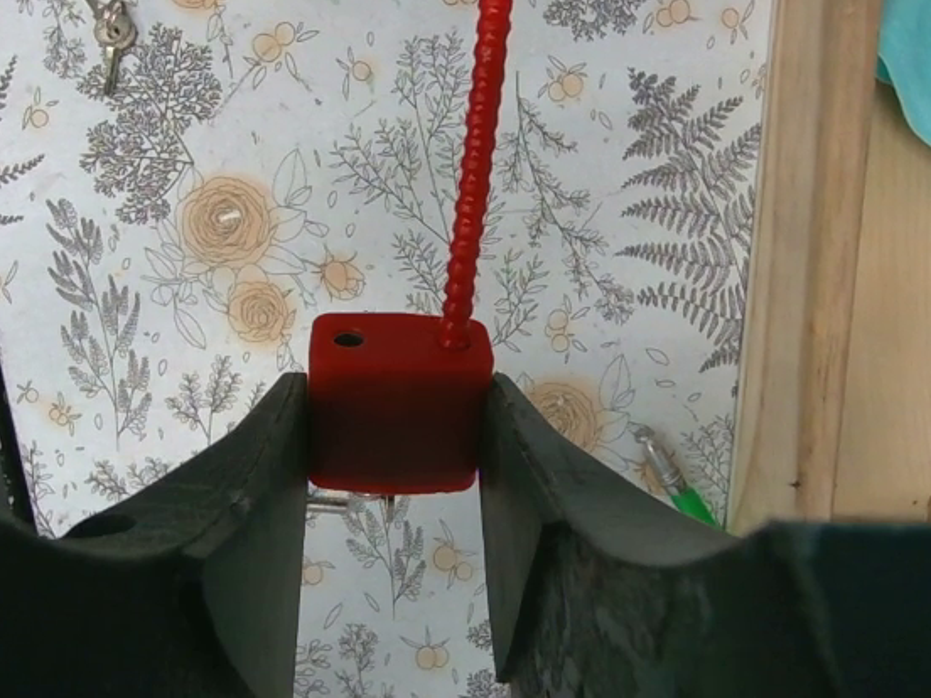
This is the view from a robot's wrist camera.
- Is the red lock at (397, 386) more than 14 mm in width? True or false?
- true
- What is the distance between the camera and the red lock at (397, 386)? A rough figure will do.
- 129 mm
